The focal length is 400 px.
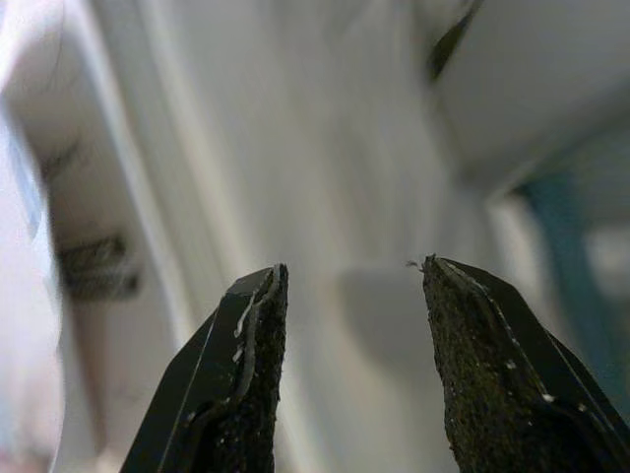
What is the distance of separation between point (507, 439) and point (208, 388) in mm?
49

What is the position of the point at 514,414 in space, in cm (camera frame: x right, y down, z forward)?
(3.1, 2.8, 6.4)

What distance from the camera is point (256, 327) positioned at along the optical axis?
0.247ft

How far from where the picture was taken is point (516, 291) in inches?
3.05

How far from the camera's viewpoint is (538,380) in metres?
0.06

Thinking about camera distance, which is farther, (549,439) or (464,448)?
(464,448)

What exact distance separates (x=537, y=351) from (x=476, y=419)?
18 millimetres

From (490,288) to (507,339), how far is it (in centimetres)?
1.3

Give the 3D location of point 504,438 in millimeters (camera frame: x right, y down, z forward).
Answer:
(31, 33, 66)

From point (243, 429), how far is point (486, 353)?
0.04 m

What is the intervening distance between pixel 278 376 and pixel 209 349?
2.6 cm

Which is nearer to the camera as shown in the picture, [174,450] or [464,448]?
[174,450]

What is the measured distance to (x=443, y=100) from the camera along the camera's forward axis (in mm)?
186

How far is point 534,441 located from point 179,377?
0.06m

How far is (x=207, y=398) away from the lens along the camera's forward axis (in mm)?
62

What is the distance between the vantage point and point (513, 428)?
64mm

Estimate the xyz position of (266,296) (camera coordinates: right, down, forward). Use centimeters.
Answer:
(-1.1, 1.3, 8.6)

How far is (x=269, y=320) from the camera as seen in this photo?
84 mm

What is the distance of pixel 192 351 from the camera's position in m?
0.07

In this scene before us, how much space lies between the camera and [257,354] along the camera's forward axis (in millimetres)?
73
